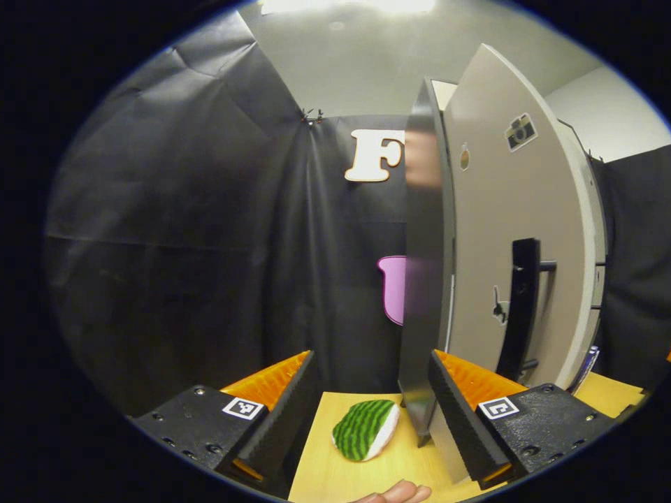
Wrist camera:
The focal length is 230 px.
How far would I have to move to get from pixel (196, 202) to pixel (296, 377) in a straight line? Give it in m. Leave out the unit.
0.370
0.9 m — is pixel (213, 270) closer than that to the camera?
yes
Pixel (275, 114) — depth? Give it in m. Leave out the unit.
0.573
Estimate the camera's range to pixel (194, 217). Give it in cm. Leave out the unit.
33.7
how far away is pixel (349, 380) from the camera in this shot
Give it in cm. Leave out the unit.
79.6
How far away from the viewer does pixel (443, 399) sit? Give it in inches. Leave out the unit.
3.4
